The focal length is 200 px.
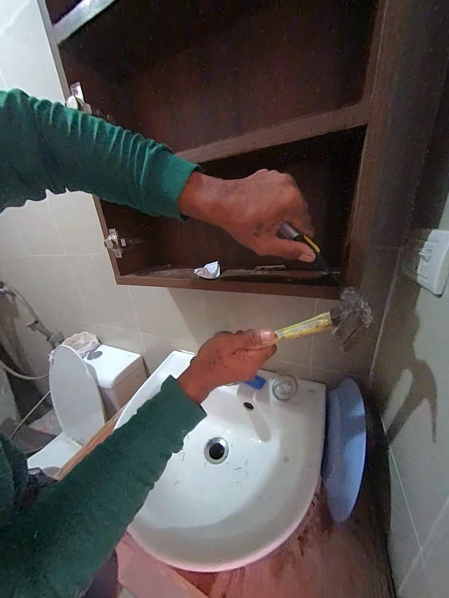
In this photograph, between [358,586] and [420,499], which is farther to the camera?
[420,499]

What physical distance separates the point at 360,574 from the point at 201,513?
26.3 cm

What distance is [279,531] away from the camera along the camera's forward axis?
0.290 metres

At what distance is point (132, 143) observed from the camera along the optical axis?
0.755 ft

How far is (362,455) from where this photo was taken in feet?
1.004

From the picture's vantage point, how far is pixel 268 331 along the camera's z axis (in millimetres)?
273

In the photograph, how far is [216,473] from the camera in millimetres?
455

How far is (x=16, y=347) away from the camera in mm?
1047

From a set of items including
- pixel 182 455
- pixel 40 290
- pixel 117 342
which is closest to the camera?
pixel 182 455

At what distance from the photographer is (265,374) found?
1.814 ft

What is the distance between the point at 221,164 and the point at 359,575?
64.0 cm

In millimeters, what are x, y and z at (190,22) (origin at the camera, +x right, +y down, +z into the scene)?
(-46, -379, 271)

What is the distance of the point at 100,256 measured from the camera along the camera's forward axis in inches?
42.52

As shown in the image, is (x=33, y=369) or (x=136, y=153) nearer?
(x=136, y=153)

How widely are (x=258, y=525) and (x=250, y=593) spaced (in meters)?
0.075

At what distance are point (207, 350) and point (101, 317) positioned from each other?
3.642 ft

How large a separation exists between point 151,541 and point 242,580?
15.1 cm

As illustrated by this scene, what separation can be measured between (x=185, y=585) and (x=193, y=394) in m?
0.750

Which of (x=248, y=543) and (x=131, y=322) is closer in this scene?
(x=248, y=543)

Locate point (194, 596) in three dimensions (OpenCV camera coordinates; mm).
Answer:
(-83, 826, 549)

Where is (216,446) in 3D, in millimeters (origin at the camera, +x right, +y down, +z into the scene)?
(-21, 379, 510)

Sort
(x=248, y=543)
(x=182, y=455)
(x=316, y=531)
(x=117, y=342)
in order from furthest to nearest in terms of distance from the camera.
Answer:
(x=117, y=342) > (x=182, y=455) > (x=316, y=531) > (x=248, y=543)

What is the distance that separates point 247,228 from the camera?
9.43 inches
